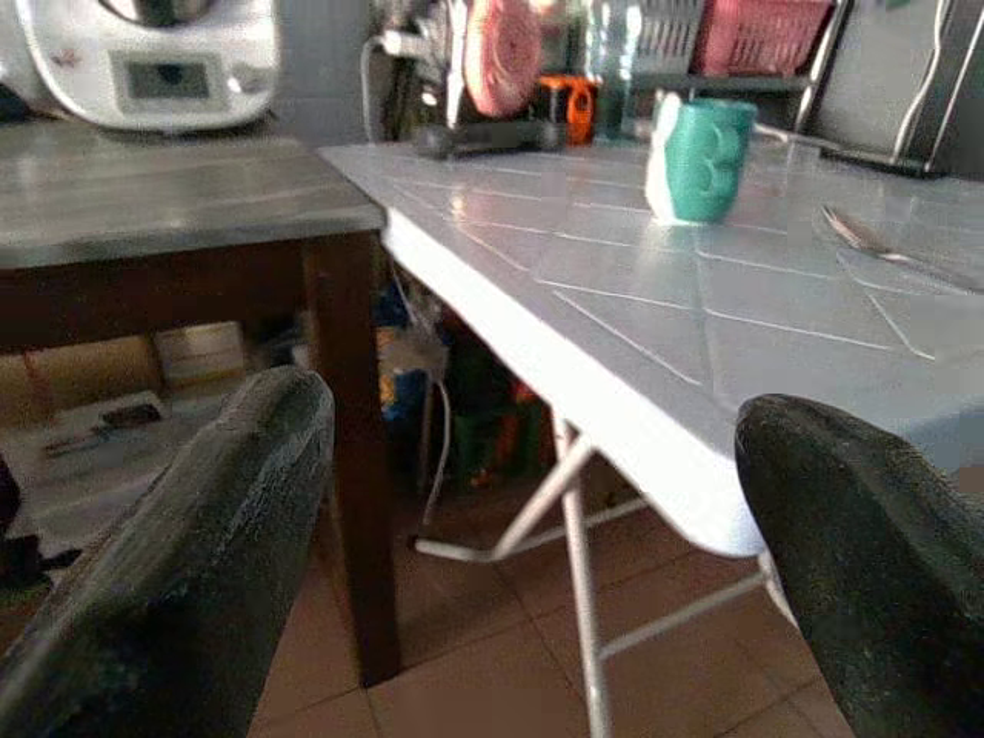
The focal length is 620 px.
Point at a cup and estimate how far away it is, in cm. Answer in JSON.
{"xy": [698, 154], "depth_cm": 47.5}
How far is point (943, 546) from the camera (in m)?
0.06
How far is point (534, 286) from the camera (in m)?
0.38
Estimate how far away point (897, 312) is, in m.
0.36
